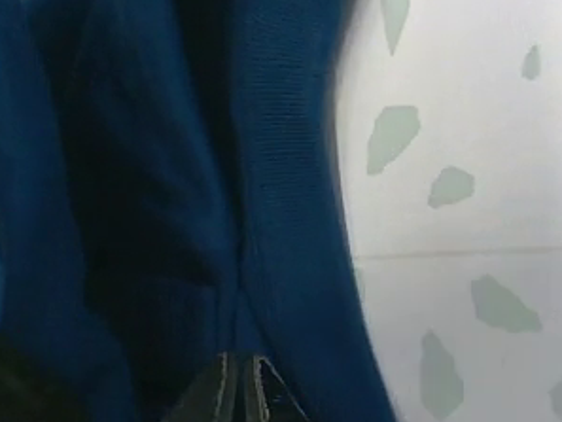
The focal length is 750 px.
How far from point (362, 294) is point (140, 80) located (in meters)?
0.071

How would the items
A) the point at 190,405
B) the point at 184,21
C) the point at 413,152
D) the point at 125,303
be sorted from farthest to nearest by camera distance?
the point at 125,303
the point at 184,21
the point at 413,152
the point at 190,405

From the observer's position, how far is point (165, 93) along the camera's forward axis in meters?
0.171

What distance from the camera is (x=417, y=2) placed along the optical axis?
0.142 meters

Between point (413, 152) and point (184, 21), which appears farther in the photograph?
point (184, 21)

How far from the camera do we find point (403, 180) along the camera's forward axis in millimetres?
148

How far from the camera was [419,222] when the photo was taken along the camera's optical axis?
5.78 inches

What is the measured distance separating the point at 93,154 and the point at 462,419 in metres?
0.110

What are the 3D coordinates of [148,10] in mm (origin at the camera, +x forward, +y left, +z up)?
(168, 29, 44)

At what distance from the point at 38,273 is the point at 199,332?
4.3cm

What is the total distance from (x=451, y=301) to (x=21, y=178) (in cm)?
9.1

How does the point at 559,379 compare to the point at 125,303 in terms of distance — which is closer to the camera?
the point at 559,379

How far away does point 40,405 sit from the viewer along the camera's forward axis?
134 millimetres

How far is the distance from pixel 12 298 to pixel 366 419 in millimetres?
78

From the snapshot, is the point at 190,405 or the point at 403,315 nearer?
the point at 190,405

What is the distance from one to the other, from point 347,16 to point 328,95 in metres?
0.016

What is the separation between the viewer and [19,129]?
0.512 ft

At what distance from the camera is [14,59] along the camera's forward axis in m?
0.158

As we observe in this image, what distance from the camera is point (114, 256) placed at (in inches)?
7.57

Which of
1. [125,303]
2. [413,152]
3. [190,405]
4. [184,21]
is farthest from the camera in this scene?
[125,303]

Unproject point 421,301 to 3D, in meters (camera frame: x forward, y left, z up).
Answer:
(0.148, -0.028, -0.018)

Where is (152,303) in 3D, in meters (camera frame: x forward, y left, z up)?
(0.187, 0.033, -0.024)

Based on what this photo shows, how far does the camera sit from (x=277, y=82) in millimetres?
160
